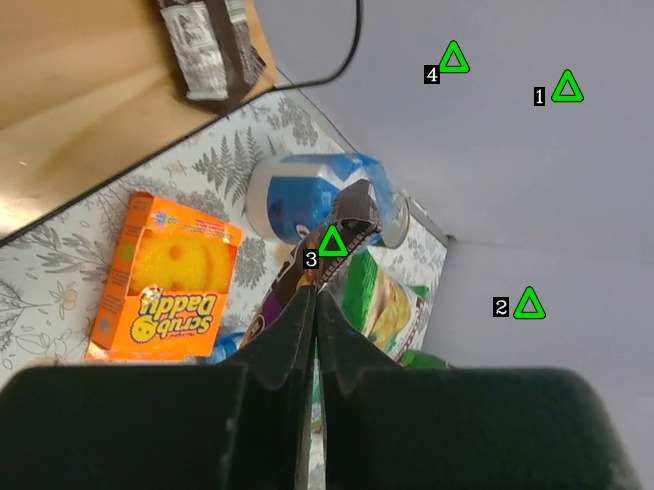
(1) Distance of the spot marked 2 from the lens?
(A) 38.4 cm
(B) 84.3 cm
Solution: B
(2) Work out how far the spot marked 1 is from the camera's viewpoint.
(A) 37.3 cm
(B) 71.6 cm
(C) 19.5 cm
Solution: A
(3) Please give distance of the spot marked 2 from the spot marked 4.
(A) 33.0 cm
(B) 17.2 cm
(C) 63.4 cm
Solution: C
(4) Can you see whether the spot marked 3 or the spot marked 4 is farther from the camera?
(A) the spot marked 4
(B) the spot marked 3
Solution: A
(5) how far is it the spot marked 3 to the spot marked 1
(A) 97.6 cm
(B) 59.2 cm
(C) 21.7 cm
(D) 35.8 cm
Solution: D
